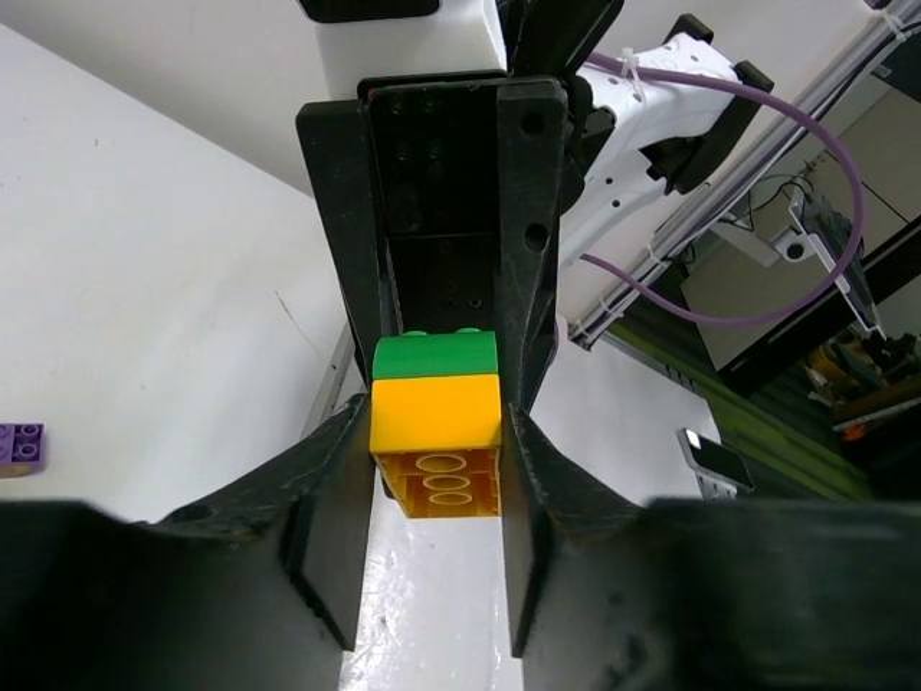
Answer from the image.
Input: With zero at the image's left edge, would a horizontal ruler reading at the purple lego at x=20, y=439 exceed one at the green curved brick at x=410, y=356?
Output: No.
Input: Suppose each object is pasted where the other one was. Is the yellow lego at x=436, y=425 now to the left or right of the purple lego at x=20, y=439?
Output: Left.
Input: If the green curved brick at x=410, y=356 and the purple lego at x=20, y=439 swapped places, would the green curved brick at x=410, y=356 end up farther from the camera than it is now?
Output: Yes.
